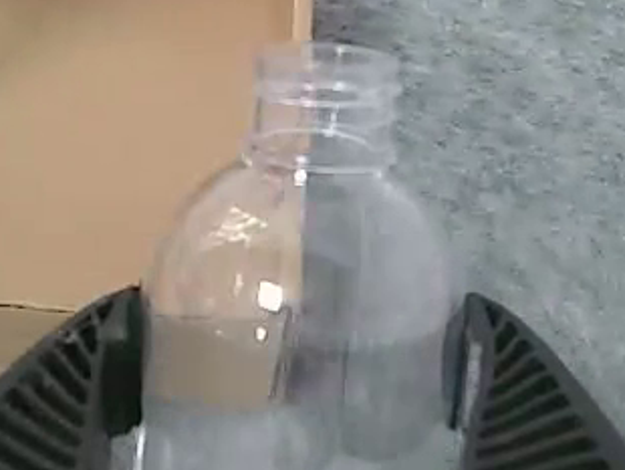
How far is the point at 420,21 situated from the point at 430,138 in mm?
39

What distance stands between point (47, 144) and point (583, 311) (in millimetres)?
144

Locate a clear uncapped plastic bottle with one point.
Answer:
(309, 239)

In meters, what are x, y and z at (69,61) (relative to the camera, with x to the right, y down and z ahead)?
(-0.068, -0.048, 0.248)

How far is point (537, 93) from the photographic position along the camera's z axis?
0.257 metres

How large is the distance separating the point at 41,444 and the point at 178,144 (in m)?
0.149

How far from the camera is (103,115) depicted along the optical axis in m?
0.241

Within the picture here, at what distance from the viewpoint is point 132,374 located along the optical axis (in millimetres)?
121

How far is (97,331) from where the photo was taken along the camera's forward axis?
0.390 ft

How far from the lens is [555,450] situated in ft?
0.329

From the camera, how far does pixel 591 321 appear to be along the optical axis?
23.5cm

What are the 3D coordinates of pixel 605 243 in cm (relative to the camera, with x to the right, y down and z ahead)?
(7.6, 0.2, 24.3)

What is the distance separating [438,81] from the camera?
25.7cm

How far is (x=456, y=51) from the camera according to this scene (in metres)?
0.262
